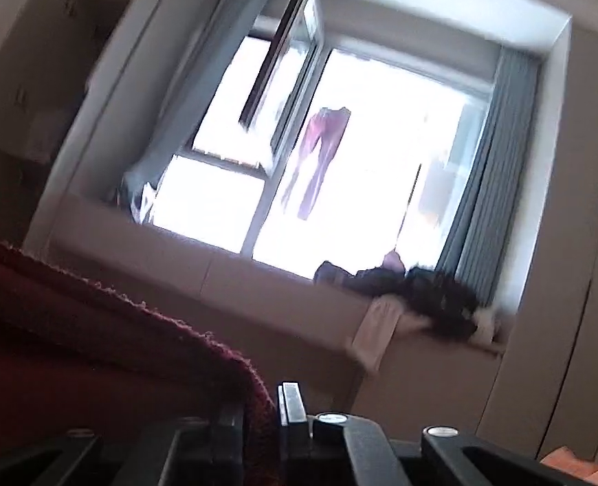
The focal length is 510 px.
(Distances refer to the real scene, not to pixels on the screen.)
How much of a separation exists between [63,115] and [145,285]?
3.193 feet

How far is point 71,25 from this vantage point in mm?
2307

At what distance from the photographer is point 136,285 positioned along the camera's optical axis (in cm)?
229.5

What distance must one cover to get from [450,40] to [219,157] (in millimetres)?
1452

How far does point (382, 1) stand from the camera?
258.0 centimetres

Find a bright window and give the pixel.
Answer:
[323,170]

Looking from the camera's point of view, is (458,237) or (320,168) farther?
(320,168)

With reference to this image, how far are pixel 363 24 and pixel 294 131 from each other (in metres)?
0.751

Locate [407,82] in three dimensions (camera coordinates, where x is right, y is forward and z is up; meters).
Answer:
(0.648, 2.854, 0.942)

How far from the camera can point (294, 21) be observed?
2239 mm

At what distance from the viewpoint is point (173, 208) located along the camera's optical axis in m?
2.644

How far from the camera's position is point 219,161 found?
270.6 cm

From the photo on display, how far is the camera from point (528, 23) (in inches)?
88.06

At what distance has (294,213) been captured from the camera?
273.2cm

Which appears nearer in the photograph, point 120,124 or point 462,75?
point 120,124

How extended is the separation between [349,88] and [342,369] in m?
1.620

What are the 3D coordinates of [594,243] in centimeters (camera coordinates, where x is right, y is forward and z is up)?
(120.8, 182.5, 1.4)
